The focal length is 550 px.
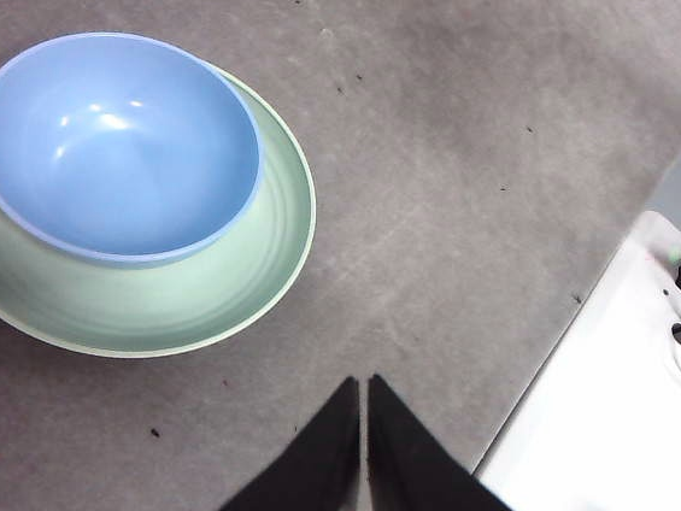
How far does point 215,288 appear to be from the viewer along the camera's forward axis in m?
0.310

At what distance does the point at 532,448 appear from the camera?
0.359 meters

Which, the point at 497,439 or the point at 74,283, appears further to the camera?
the point at 497,439

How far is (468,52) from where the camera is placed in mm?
502

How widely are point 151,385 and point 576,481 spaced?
279 mm

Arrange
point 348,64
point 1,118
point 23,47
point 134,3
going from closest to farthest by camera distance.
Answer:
1. point 1,118
2. point 23,47
3. point 134,3
4. point 348,64

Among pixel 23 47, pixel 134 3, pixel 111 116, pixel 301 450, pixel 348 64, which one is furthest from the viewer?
pixel 348 64

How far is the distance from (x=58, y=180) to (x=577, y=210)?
1.295 feet

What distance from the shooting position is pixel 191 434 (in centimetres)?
29.5

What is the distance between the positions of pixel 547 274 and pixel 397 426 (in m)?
0.366

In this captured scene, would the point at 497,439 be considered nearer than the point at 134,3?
Yes

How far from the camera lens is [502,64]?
20.19 inches

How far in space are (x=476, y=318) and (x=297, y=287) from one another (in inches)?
5.22

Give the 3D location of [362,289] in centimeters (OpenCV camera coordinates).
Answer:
(1.5, 2.3, 36.5)

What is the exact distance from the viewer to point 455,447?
343mm

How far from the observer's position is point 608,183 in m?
0.498

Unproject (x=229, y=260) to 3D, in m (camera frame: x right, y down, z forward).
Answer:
(-0.063, 0.003, 0.317)

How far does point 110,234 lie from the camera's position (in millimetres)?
306

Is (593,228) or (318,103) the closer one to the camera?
(318,103)

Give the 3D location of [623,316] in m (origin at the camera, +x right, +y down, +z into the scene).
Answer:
(0.229, 0.049, 0.435)

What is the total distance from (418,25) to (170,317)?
0.348 metres

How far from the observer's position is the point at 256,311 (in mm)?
297

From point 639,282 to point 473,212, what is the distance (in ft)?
0.534
